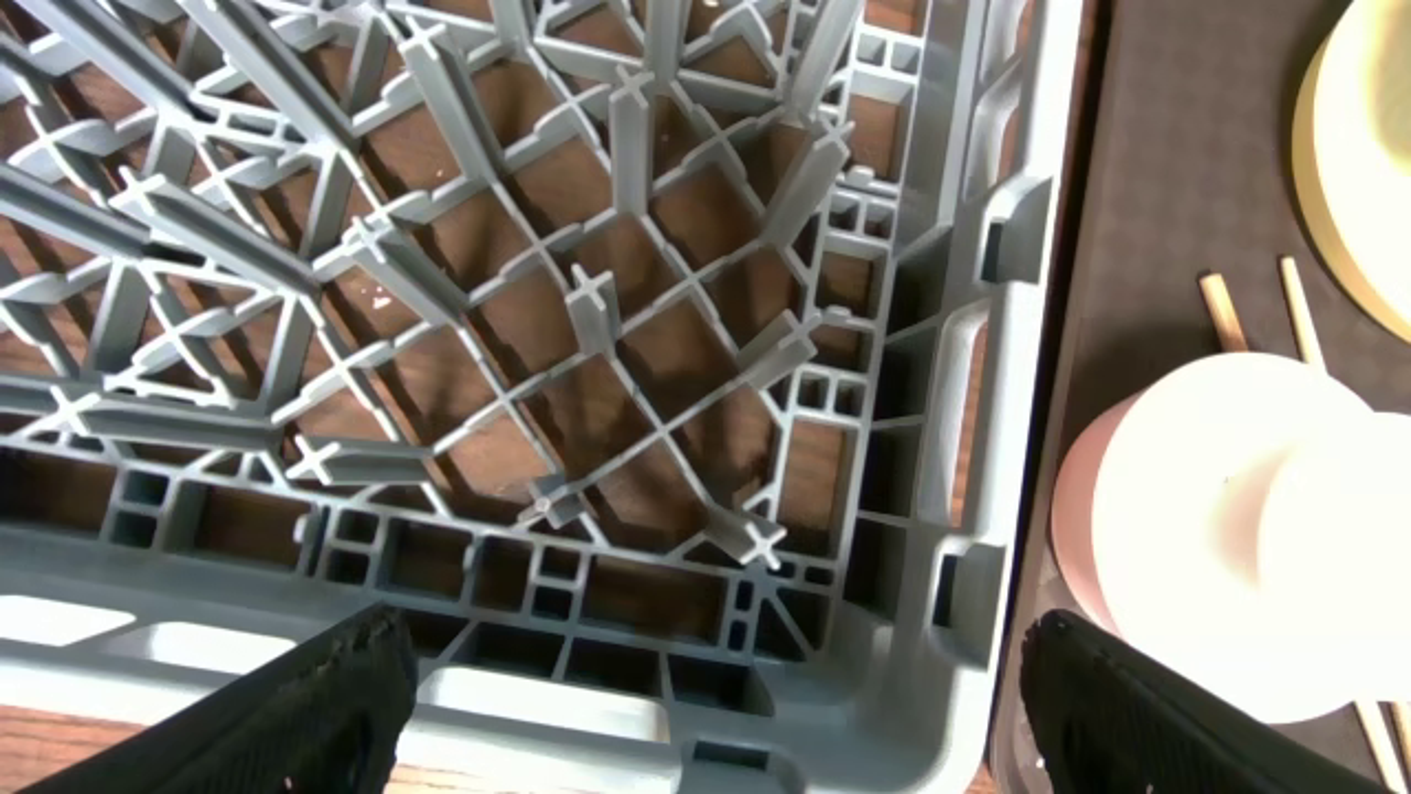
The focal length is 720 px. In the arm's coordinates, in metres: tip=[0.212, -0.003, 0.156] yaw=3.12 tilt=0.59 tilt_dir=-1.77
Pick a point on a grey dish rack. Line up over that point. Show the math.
Grey dish rack: at (821, 693)
Going straight down, the gripper lands at: (653, 552)
Gap right in the image ≈ 0.051 m
Gap up in the image ≈ -0.040 m
Image right, in the arm's axes = (cos(yaw), sin(yaw)) = (cos(3.12), sin(3.12)) = (-1.000, 0.022)
Image up, in the arm's axes = (-sin(yaw), cos(yaw)) = (-0.022, -1.000)
Move = gap right · image right + gap up · image up = 0.051 · (-1.000, 0.022) + (-0.040) · (-0.022, -1.000) = (-0.050, 0.041) m
Goal = tip + move = (0.212, -0.003) + (-0.050, 0.041) = (0.162, 0.038) m
Length of the move = √((-0.050)² + 0.041²) = 0.065 m
Lined up before the move (within 0.02 m)? 0.065 ≥ 0.02, so no
